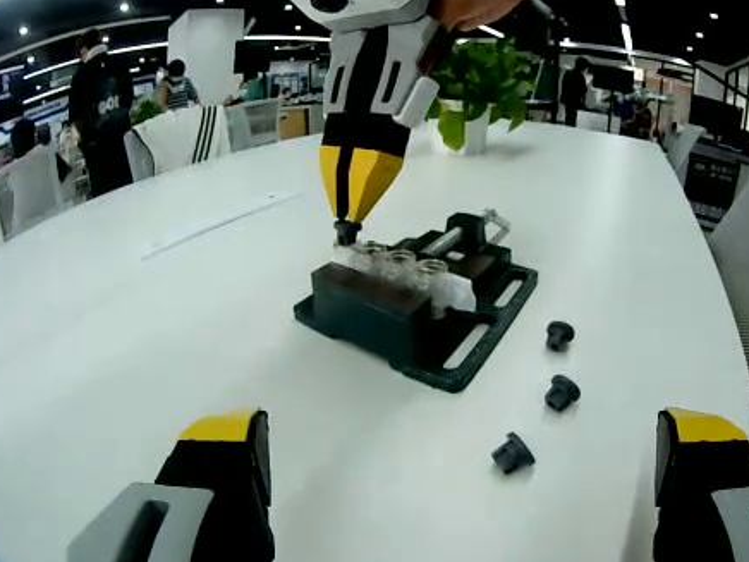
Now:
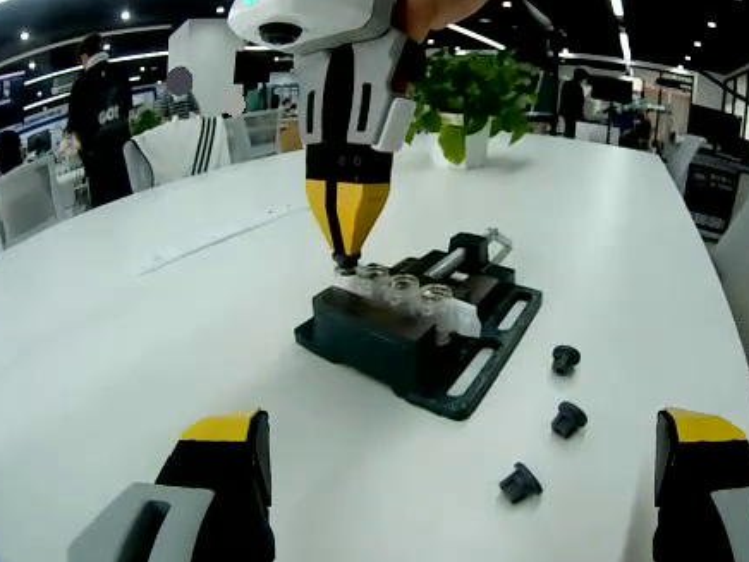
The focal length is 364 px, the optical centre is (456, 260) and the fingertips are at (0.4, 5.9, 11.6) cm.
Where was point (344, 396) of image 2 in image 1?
[342, 370]
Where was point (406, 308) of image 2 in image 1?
[403, 282]
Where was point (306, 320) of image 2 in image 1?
[305, 297]
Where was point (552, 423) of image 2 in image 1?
[545, 396]
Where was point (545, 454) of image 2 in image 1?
[538, 426]
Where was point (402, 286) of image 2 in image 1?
[399, 260]
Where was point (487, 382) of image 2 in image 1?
[482, 355]
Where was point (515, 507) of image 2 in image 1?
[507, 478]
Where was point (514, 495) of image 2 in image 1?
[507, 466]
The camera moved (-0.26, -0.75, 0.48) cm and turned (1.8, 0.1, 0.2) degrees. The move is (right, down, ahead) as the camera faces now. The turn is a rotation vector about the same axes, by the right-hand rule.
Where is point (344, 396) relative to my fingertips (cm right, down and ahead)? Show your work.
Match in image 1: (342, 370)
Lens distortion: too large to triangulate
Depth by eye ~ 19.4 cm
Right of the camera ~ -6.5 cm
Down from the camera ~ 7.9 cm
Offset = (right, down, depth) - fingertips = (-6.5, 7.9, 19.4) - (0.4, 5.9, 11.6) = (-6.9, 2.0, 7.8) cm
Between the fingers? no
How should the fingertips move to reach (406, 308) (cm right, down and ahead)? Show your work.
Match in image 1: (403, 282)
Lens distortion: too large to triangulate
Depth by eye ~ 20.2 cm
Right of the camera = (x - centre x) * depth / focal length = (406 - 456) * 20.2 / 364 = -2.8 cm
Down from the camera = (y - centre y) * depth / focal length = (308 - 260) * 20.2 / 364 = 2.7 cm
Offset = (right, down, depth) - fingertips = (-2.8, 2.7, 20.2) - (0.4, 5.9, 11.6) = (-3.2, -3.2, 8.6) cm
Between the fingers? no
